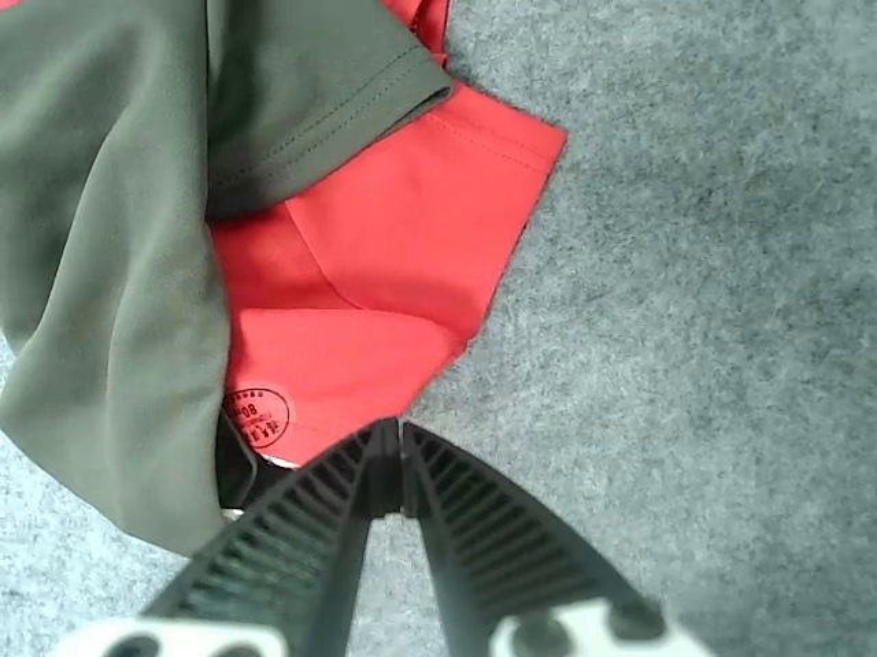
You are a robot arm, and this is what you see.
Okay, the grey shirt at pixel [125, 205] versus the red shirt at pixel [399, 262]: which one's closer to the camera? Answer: Should be the grey shirt.
